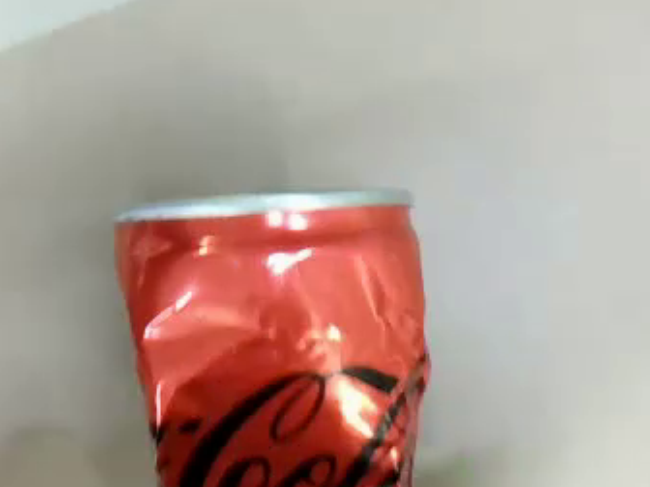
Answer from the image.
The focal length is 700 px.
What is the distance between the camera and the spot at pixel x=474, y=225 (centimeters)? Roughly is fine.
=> 17 cm
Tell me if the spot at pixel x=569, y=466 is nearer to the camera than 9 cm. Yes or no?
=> no
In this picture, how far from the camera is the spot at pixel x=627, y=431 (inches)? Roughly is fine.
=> 7 in
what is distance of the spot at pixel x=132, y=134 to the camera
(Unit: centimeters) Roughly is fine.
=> 16 cm
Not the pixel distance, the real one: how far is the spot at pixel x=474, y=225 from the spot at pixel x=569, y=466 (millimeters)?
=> 67 mm
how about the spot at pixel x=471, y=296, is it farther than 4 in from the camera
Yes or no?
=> yes
